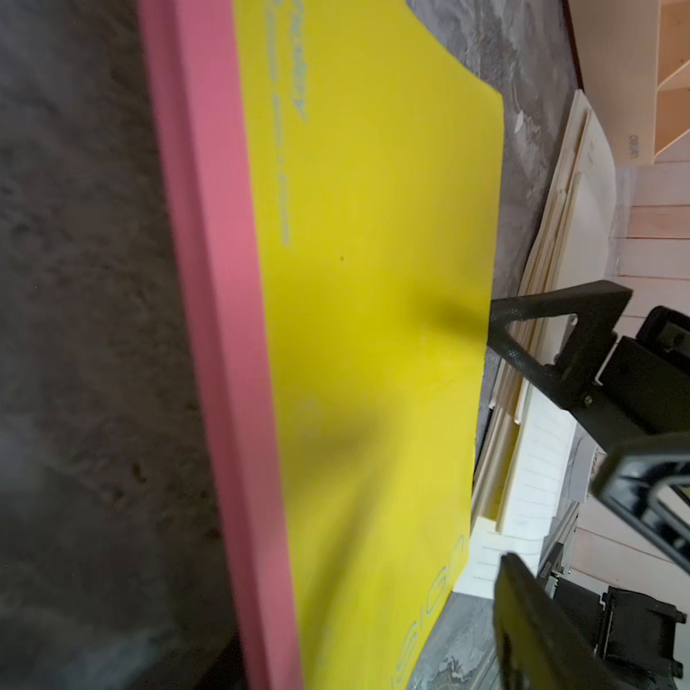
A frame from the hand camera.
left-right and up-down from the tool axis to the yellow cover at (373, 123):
0.7 cm to the left / 9.2 cm up
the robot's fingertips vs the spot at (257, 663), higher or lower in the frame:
higher
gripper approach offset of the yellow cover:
3.7 cm
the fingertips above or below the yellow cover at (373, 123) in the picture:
below
